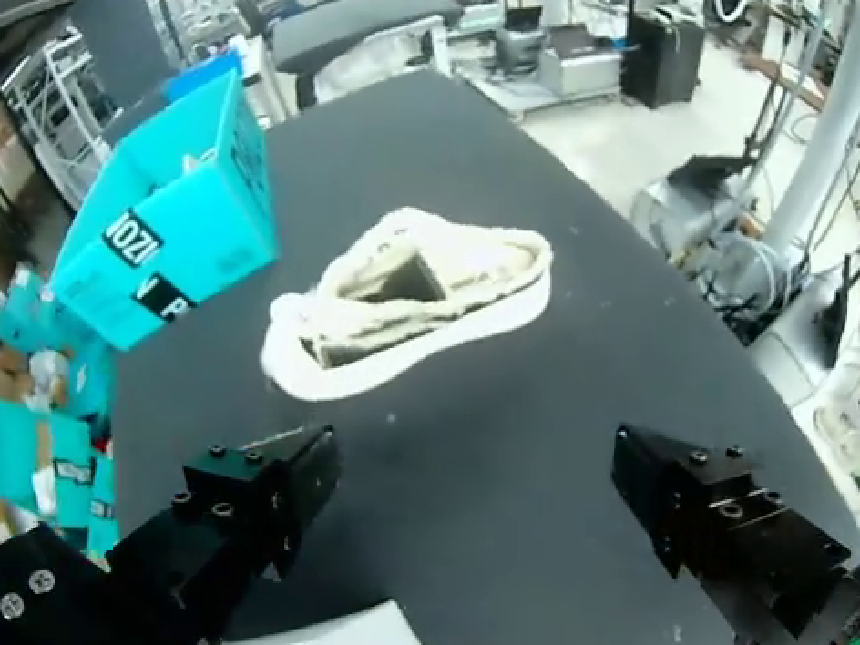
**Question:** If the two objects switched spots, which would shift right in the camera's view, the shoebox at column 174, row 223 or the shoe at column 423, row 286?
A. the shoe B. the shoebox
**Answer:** B

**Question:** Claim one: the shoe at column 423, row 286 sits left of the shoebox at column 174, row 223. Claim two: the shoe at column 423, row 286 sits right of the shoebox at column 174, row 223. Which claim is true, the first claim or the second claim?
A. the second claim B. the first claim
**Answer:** A

